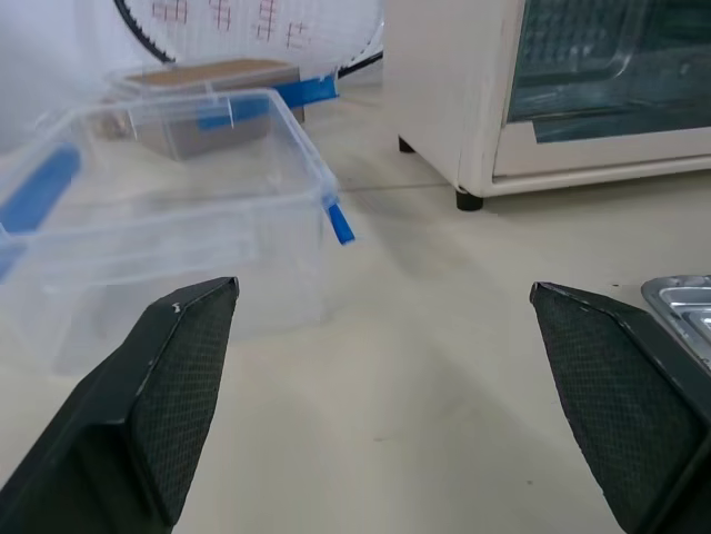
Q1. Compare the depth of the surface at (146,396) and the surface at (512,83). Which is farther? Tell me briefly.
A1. Looks like the surface at (512,83).

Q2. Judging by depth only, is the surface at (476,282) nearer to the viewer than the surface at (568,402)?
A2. No

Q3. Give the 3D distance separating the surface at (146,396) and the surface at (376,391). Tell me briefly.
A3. roughly 12 cm

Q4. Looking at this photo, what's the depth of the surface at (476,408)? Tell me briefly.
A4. Maybe 16 cm.

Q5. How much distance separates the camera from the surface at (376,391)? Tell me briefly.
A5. Approximately 17 cm.

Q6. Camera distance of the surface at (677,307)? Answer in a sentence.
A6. That's 19 cm.

